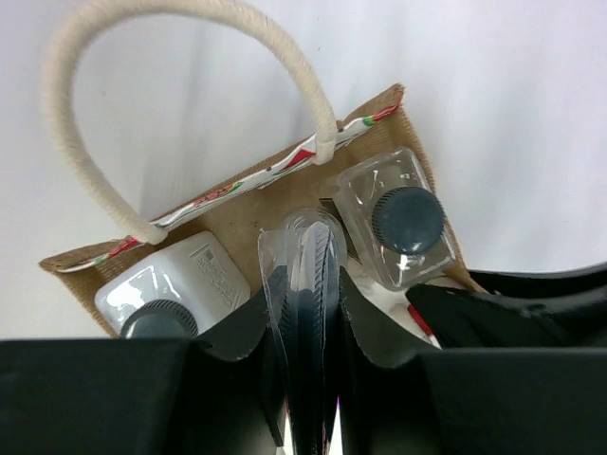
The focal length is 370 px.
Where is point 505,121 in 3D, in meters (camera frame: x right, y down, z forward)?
(0.197, -0.107, 0.369)

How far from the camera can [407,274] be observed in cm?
20.3

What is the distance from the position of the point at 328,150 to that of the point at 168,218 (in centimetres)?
9.5

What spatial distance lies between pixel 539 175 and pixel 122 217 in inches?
15.19

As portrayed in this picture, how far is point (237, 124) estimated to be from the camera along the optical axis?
13.55 inches

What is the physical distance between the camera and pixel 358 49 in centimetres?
34.9

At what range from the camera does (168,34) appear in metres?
0.332

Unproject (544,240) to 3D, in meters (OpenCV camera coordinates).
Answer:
(0.246, 0.013, 0.382)

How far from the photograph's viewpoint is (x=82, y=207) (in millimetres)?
336

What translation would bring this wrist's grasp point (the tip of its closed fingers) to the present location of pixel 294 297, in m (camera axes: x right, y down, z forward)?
(-0.005, 0.001, -0.041)

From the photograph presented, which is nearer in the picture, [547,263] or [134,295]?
[134,295]

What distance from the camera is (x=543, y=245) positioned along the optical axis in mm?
383

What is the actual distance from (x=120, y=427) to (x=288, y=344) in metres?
0.066

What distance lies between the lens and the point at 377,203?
0.192 metres

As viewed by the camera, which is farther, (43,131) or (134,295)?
(43,131)

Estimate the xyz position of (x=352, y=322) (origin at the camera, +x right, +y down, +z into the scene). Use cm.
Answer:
(1.1, 2.3, 8.9)

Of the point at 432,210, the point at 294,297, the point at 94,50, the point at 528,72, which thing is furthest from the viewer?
the point at 528,72

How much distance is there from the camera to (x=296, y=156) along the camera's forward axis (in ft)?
0.669

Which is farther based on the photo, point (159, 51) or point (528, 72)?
point (528, 72)

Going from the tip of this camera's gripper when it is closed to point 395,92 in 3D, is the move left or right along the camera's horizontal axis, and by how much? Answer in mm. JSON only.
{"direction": "right", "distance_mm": 46}

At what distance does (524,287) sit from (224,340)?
21.7 cm

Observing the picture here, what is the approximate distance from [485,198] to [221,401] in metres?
0.382

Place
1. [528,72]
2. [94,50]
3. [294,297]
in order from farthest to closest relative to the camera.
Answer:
[528,72], [94,50], [294,297]

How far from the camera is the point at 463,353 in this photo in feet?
0.109

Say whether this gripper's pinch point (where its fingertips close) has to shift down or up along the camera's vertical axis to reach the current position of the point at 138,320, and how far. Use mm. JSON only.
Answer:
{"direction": "down", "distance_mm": 25}

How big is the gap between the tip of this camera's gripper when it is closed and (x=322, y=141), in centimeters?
8.2

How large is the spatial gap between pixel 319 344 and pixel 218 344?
0.111ft
